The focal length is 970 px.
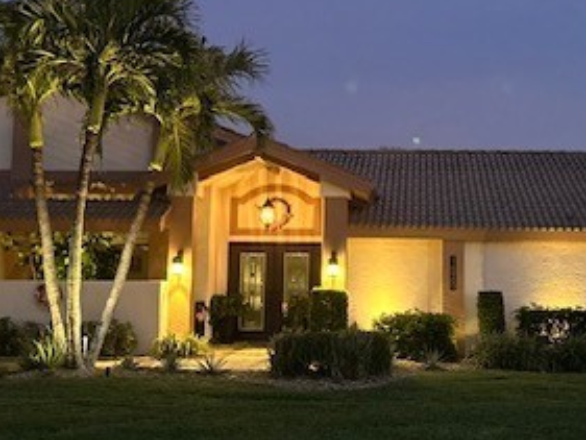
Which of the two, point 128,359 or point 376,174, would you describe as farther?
point 376,174

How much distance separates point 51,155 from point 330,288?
7.87 m

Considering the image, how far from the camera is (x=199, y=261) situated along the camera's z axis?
22.3m

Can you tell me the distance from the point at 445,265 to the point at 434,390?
781 centimetres

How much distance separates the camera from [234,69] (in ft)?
60.9

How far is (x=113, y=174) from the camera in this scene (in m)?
23.2

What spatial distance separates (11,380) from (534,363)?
8989 mm

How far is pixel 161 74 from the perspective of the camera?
53.3ft

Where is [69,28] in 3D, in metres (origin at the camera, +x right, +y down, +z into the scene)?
(-3.62, -3.13, 15.96)

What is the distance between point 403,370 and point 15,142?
11.7m

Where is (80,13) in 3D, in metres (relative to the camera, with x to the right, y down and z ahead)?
(-3.44, -3.35, 15.88)

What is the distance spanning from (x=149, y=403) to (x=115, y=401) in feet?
1.64

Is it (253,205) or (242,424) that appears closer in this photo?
(242,424)

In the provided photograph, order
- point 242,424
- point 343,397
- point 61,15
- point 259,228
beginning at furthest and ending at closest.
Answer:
point 259,228 > point 61,15 > point 343,397 > point 242,424

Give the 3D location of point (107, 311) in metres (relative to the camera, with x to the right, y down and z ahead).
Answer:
(-3.27, 1.61, 17.54)

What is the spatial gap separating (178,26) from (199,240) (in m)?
7.16

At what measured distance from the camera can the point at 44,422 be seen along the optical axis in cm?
1134

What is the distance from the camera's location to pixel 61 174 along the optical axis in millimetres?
23352

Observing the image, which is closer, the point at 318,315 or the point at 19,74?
the point at 19,74

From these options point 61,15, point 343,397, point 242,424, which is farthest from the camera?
point 61,15

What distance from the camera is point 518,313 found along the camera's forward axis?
19.7 m

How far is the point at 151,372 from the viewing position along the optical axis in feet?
55.0

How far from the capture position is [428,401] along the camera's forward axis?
42.5 feet
